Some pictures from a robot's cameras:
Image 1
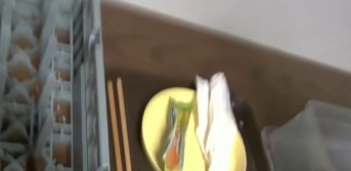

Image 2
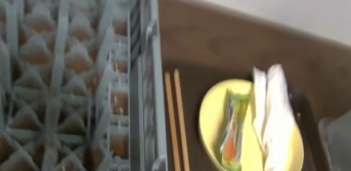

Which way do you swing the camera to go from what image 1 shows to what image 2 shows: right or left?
Left
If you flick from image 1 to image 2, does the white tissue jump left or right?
Right
